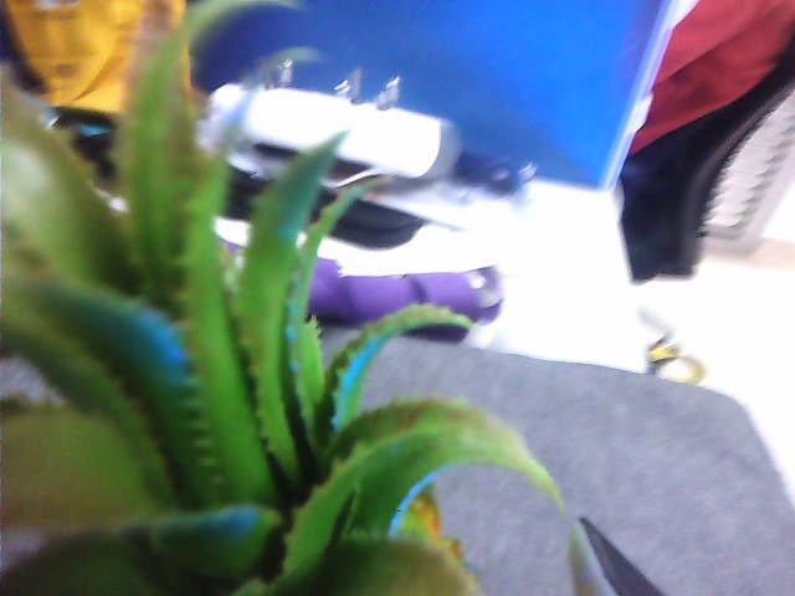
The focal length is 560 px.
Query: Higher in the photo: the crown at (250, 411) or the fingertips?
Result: the crown at (250, 411)
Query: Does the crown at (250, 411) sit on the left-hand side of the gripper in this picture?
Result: yes
